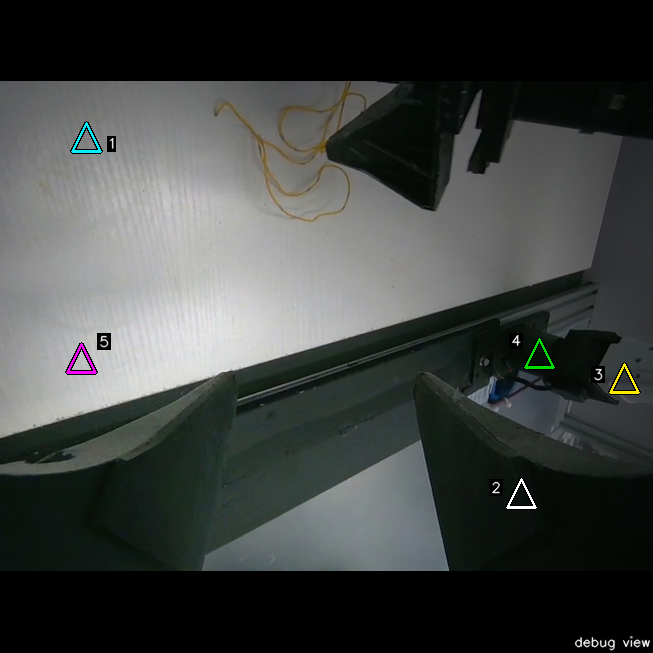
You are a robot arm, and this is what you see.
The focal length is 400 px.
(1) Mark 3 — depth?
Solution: ~432mm
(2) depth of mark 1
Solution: ~211mm
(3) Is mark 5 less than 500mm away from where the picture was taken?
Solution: Yes
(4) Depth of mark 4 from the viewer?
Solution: ~530mm
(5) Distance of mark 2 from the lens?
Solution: ~68mm
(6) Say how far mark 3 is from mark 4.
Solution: ~110mm
